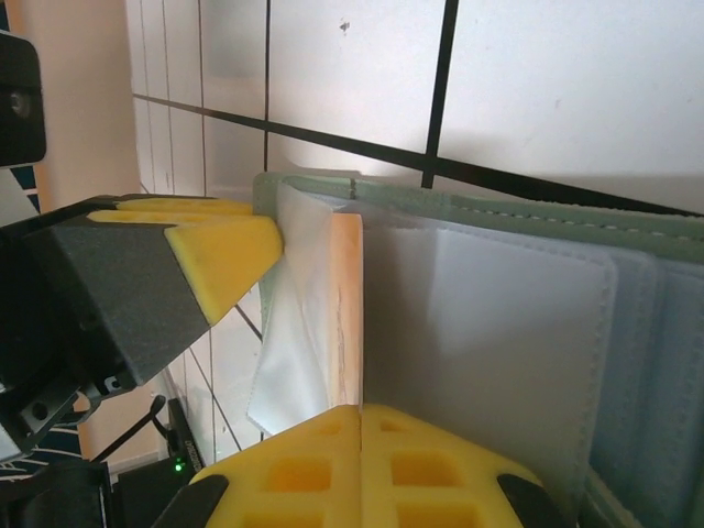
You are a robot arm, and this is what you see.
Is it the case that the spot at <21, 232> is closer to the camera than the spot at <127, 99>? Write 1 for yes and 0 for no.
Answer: 1
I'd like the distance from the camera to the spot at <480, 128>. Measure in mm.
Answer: 86
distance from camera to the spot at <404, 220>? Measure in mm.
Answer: 102
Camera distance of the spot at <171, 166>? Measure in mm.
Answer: 354
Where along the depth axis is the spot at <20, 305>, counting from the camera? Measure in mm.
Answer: 132
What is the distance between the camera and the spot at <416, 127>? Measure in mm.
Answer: 101
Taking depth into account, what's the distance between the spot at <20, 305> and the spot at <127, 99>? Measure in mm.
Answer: 479
